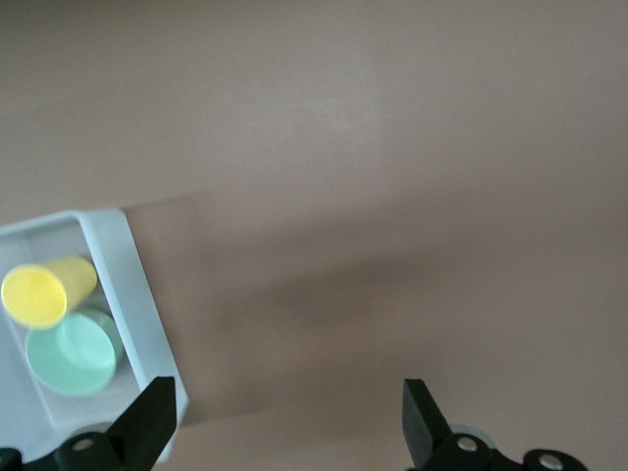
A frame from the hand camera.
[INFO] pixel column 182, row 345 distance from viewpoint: 55.8 cm
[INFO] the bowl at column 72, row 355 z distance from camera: 53.9 cm
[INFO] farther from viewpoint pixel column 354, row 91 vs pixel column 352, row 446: pixel column 352, row 446
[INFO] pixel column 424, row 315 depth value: 53.1 cm
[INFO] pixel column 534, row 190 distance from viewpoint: 48.7 cm
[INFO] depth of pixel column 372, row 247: 51.7 cm
